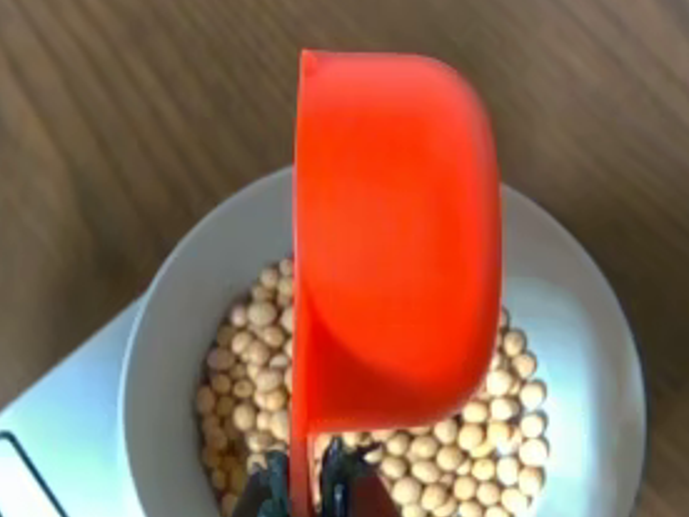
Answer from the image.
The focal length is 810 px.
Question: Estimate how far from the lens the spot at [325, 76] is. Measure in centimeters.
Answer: about 11.1 centimeters

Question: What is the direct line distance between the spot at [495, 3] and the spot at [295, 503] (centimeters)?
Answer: about 26.9 centimeters

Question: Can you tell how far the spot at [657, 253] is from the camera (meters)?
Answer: about 0.281 meters

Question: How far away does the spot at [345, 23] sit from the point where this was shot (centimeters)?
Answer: about 31.8 centimeters

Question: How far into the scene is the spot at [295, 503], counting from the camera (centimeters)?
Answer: about 8.6 centimeters

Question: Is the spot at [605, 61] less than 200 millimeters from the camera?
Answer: no

